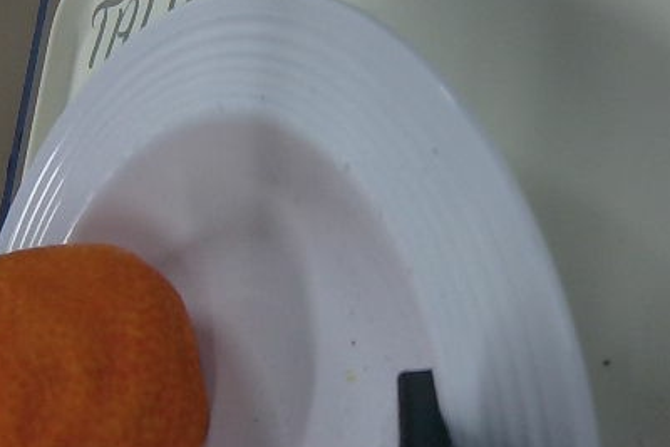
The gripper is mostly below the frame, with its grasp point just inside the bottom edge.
Query: What advance is still needed to bring the fingertips level with the plate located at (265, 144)? Tell me briefly.
Result: Around 1.4 centimetres forward.
Query: distance left right from fingers to the plate? Tell me briefly.
Result: 3.9 centimetres to the left.
Query: From the hand camera, give the plate's vertical offset from the gripper centerline. Tell me briefly.
Result: Looks like 5.7 centimetres up.
